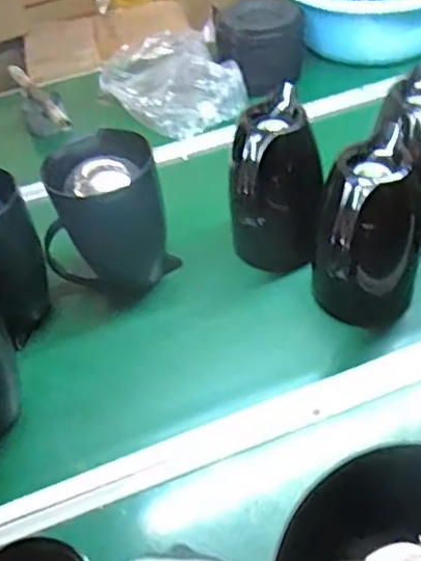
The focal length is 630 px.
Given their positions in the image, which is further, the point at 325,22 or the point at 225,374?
the point at 325,22

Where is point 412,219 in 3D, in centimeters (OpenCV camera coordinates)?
(22.7, -6.8, 70.0)

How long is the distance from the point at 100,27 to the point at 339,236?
51.22 inches

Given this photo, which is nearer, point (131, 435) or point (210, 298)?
point (131, 435)

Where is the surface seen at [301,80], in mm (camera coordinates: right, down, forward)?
(174, -378, 1204)

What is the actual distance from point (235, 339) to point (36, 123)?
1.930ft

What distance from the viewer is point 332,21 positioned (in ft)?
3.82

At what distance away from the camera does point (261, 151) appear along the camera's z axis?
0.71 m

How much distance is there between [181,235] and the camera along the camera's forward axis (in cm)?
93.2

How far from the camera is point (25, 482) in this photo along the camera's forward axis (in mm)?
713

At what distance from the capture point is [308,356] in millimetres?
758

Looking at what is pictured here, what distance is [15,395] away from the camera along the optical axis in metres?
0.72

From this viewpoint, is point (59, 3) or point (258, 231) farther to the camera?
point (59, 3)

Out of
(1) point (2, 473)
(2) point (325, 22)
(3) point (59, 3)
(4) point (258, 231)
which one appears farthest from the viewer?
(3) point (59, 3)

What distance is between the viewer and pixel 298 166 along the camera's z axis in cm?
80.1

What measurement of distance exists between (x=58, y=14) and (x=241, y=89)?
3.091 ft

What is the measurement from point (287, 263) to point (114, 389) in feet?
0.93

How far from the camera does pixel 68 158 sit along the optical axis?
0.77 metres

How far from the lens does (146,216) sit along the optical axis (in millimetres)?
772

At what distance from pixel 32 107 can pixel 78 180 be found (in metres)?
0.47

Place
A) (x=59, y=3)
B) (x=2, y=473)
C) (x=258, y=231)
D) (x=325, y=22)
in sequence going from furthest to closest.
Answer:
(x=59, y=3)
(x=325, y=22)
(x=258, y=231)
(x=2, y=473)

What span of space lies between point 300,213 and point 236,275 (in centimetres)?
12.3

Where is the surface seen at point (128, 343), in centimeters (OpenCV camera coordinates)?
(-10.1, 7.8, 77.8)
